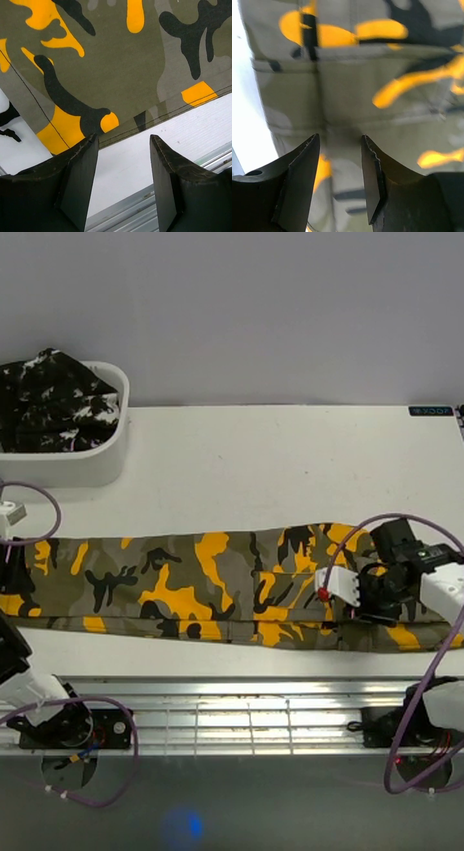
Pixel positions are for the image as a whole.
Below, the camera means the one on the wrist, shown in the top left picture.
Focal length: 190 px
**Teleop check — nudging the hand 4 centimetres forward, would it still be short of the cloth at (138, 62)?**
Yes

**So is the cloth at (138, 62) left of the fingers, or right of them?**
Right

